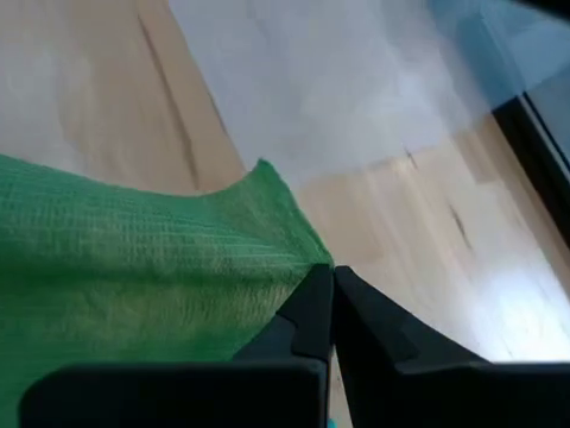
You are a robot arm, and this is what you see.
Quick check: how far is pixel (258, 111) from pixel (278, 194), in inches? 1.9 inches
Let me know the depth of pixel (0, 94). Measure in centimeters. 14.8 centimeters
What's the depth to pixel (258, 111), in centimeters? 19.1 centimeters
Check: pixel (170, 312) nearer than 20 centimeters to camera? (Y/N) Y
